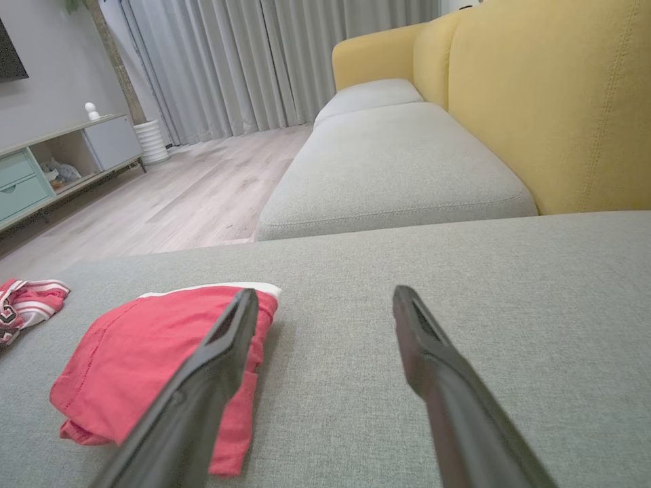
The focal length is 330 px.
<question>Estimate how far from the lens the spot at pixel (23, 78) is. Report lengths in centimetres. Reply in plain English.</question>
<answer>Measured from the camera, the spot at pixel (23, 78) is 225.6 cm away.</answer>
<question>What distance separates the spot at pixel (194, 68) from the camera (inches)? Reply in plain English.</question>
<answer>The spot at pixel (194, 68) is at a depth of 141.9 in.</answer>
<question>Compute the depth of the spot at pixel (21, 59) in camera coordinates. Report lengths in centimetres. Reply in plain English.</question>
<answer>In this image, the depth of the spot at pixel (21, 59) is roughly 230.8 cm.</answer>
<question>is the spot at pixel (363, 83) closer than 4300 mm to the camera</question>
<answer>yes</answer>
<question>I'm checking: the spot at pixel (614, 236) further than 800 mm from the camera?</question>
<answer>no</answer>
